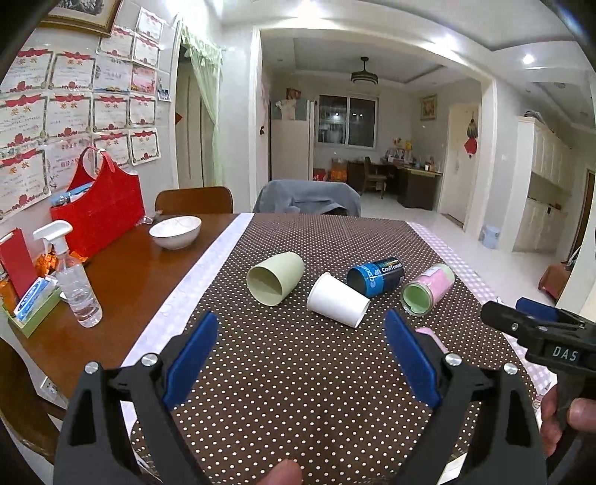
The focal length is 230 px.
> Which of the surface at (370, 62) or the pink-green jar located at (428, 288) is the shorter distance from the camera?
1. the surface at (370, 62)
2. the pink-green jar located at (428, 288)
2. the pink-green jar located at (428, 288)
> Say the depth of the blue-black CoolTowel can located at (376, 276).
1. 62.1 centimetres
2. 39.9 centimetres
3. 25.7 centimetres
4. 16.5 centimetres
2. 39.9 centimetres
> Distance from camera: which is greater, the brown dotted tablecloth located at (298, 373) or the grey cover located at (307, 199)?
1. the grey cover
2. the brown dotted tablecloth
1. the grey cover
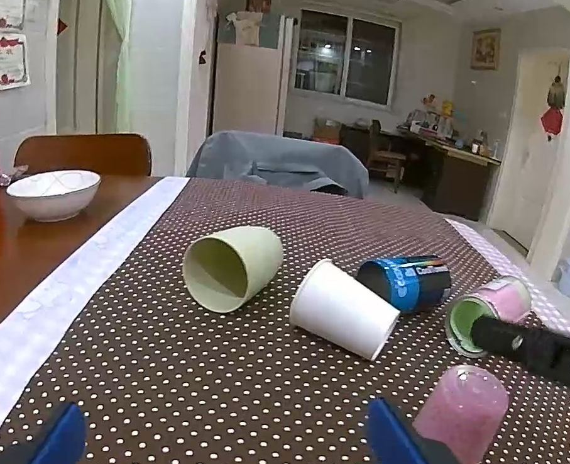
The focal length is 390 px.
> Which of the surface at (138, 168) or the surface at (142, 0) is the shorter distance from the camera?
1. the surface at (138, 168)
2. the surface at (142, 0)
1. the surface at (138, 168)
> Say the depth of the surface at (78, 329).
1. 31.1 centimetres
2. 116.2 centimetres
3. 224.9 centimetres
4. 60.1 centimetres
1. 31.1 centimetres
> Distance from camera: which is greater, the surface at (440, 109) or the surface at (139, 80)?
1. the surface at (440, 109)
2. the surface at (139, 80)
1. the surface at (440, 109)
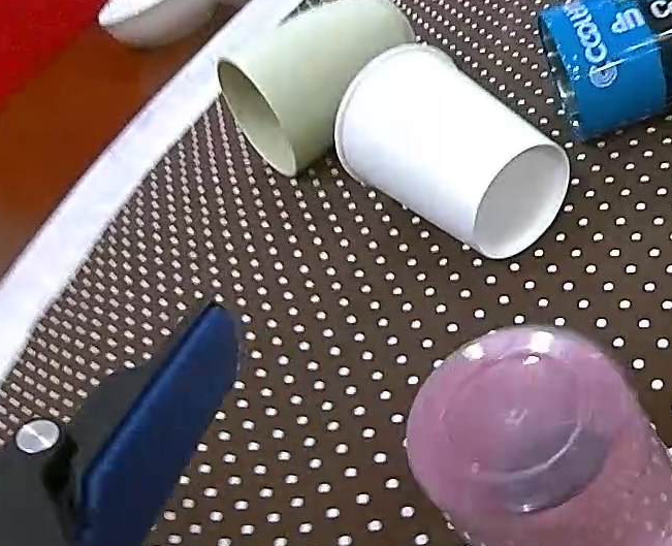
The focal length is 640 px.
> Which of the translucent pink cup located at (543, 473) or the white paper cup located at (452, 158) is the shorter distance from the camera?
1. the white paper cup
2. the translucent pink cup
2. the translucent pink cup
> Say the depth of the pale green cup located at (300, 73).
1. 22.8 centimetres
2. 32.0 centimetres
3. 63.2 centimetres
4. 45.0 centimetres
2. 32.0 centimetres
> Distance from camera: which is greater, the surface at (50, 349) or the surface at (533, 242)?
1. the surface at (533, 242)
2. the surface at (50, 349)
2. the surface at (50, 349)
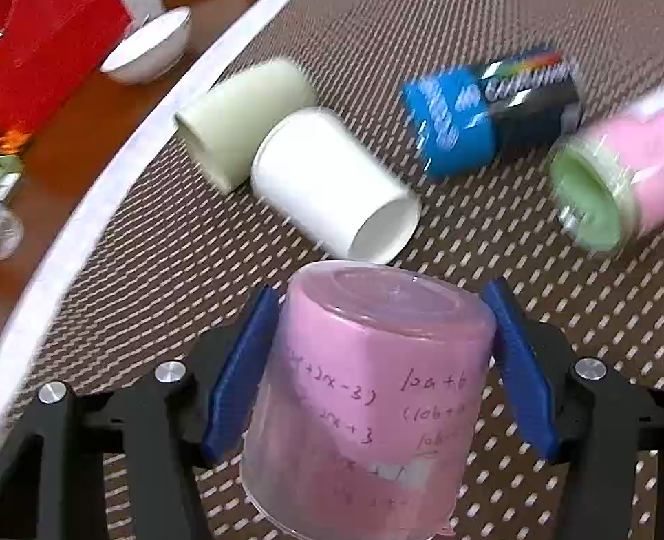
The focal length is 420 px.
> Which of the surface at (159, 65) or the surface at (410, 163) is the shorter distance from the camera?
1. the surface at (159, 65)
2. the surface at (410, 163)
2. the surface at (410, 163)
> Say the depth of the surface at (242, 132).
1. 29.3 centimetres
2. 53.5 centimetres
1. 29.3 centimetres
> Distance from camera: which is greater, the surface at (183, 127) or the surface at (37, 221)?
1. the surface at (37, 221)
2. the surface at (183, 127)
1. the surface at (37, 221)
